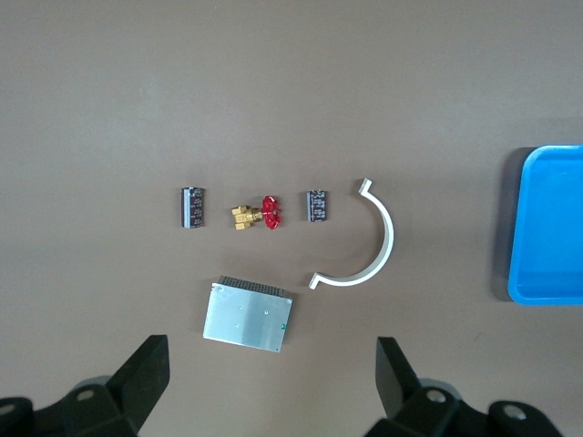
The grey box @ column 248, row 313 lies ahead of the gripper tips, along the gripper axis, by 15.6 inches.
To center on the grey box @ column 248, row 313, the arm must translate left.
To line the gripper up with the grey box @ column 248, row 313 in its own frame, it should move 2.6 inches left and 4.7 inches down.
